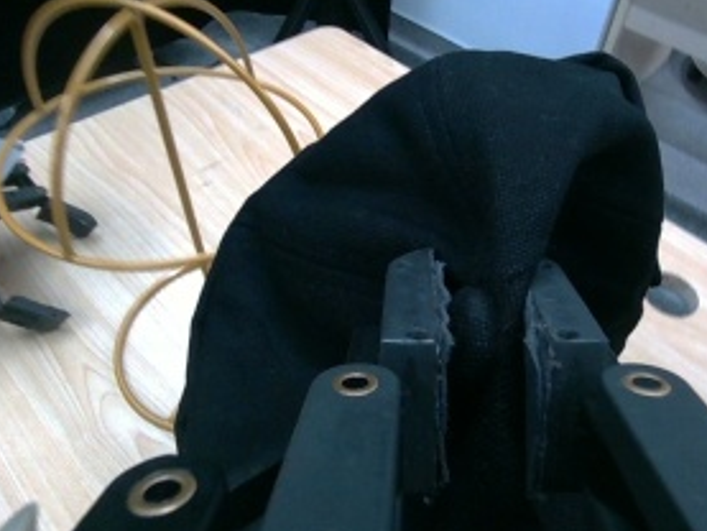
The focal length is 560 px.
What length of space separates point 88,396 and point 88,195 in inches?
8.39

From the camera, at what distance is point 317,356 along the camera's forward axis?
0.499ft

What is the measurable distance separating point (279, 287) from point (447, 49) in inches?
70.38

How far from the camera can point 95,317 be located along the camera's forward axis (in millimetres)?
450

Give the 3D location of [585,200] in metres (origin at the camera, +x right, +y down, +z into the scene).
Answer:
(0.063, -0.018, 0.143)

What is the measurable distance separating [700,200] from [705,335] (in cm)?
117.8

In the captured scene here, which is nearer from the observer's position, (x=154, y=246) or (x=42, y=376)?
(x=42, y=376)

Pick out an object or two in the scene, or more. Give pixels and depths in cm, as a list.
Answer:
- cap [445,248]: 11.6 cm

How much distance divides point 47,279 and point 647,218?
464 millimetres

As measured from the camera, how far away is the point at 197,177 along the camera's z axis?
21.82 inches

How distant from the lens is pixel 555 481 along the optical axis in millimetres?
79

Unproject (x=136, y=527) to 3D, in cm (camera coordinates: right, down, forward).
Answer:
(-2.0, 2.4, 5.5)

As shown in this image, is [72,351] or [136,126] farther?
[136,126]

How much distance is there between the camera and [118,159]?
57.2cm

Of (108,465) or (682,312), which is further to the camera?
(682,312)

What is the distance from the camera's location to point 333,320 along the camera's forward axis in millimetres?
147

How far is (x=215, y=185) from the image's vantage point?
0.55 m

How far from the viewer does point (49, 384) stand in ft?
1.36
